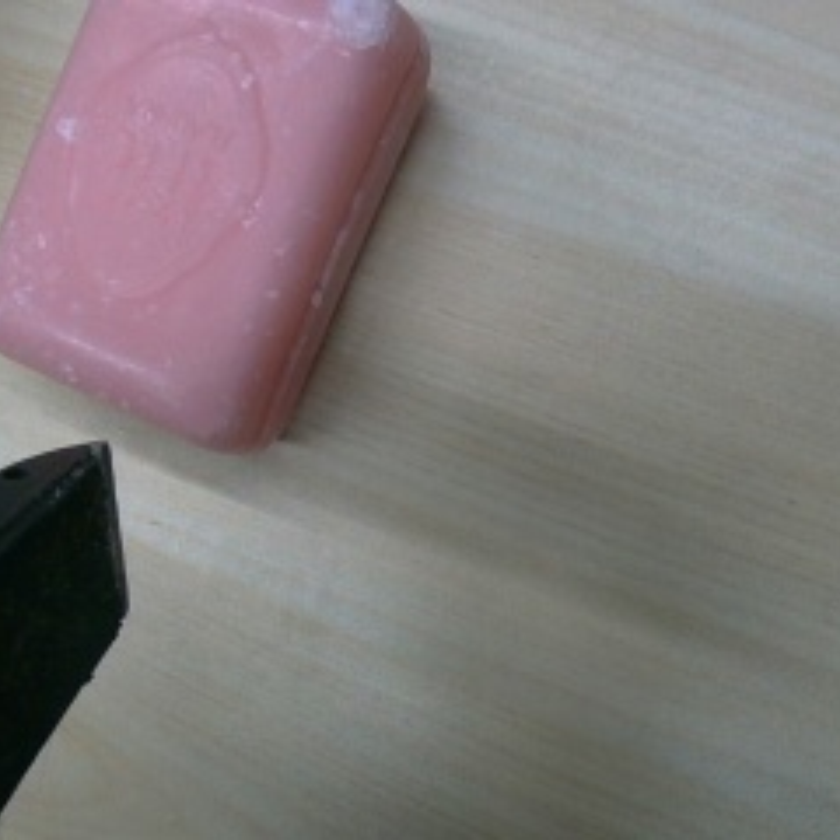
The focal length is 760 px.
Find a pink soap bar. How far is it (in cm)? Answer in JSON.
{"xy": [229, 117], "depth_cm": 11.8}
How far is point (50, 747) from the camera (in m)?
0.153
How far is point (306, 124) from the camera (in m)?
0.117
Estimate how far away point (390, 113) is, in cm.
12.4
